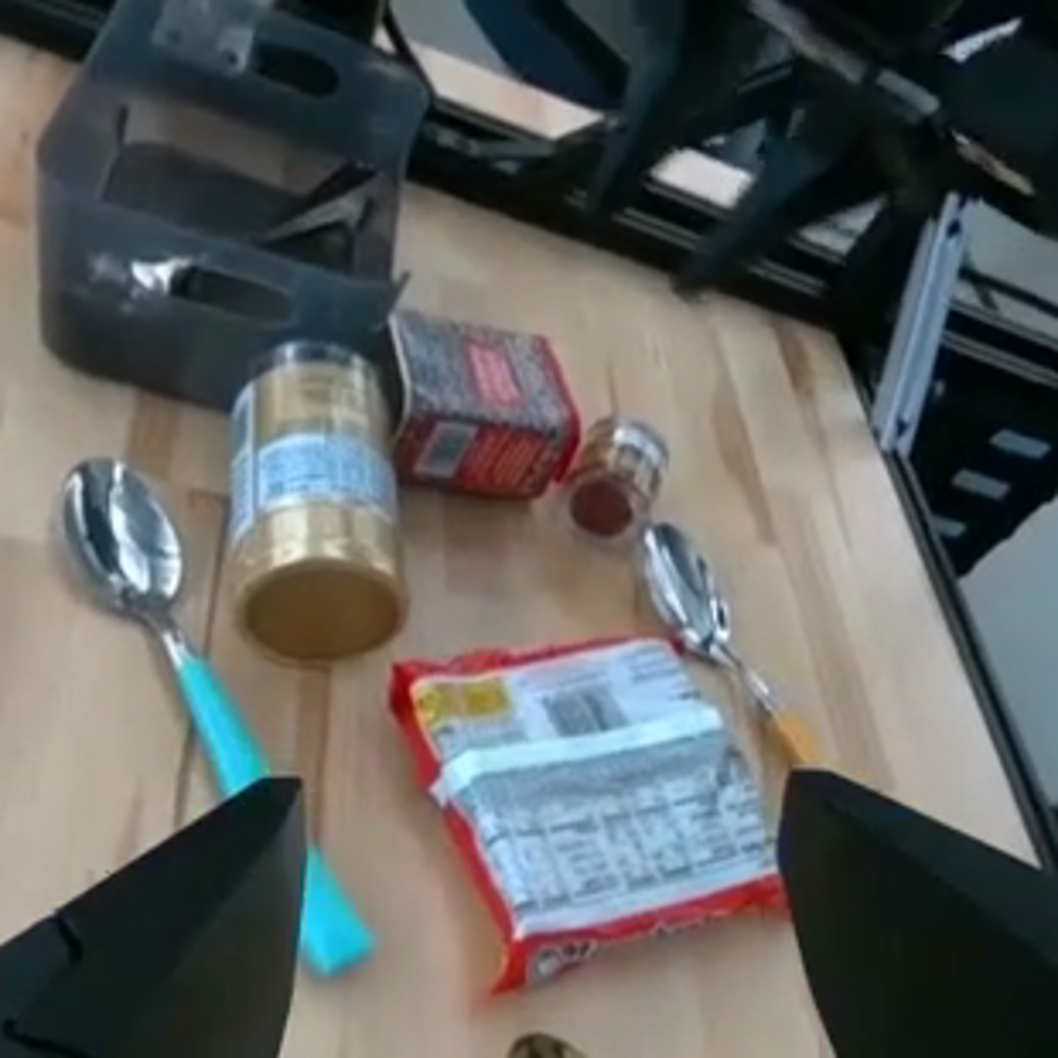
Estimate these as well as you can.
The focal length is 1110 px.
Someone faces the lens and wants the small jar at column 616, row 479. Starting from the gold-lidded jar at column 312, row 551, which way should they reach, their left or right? left
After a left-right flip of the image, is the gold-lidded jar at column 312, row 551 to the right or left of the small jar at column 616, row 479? right
